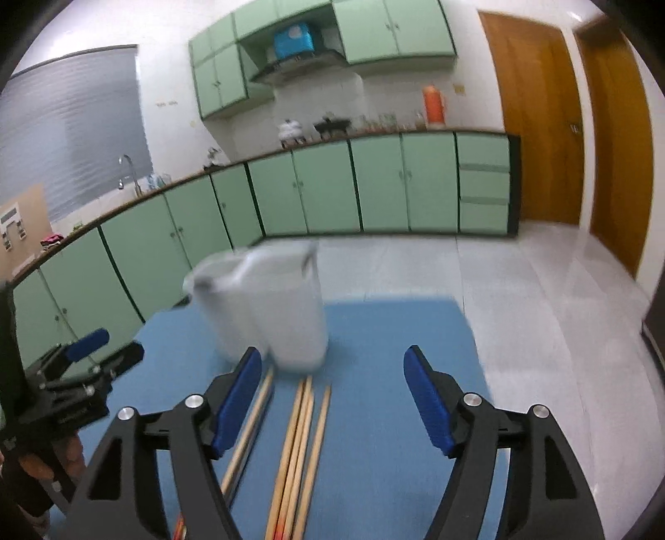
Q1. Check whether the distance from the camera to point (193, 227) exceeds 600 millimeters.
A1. yes

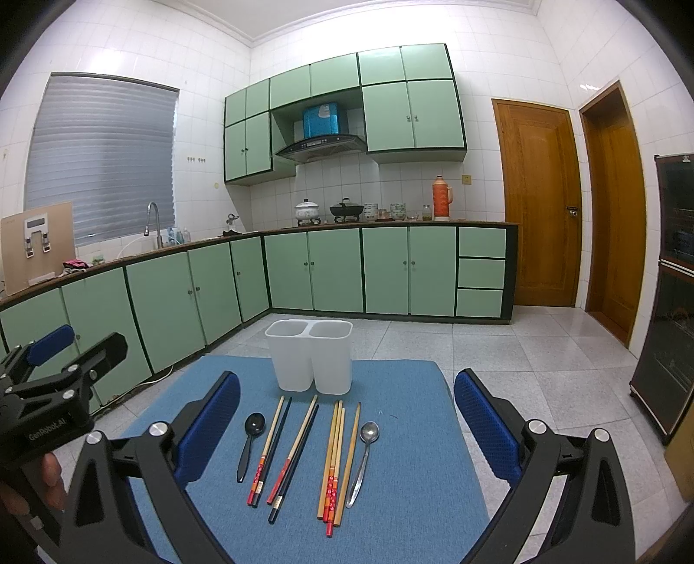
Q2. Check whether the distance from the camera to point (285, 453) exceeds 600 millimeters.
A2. no

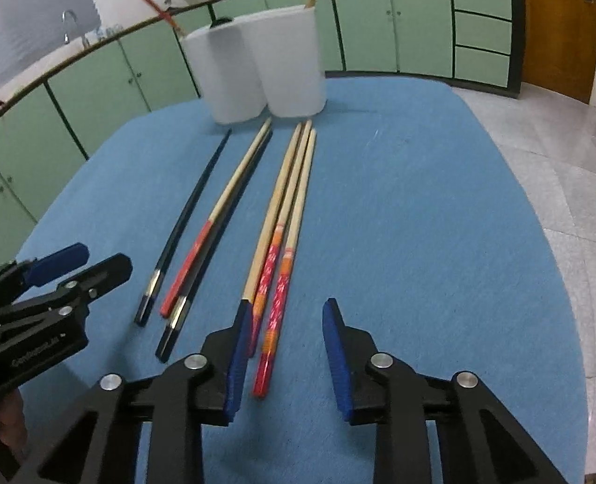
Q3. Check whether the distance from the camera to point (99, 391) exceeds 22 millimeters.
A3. yes

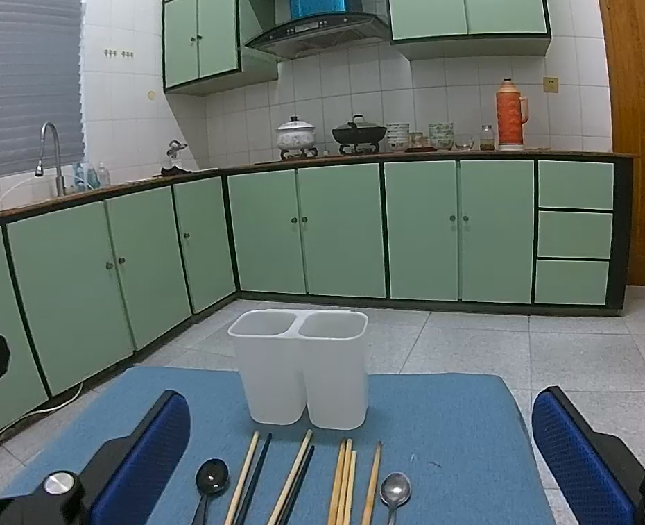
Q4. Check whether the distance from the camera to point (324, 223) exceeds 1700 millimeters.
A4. yes

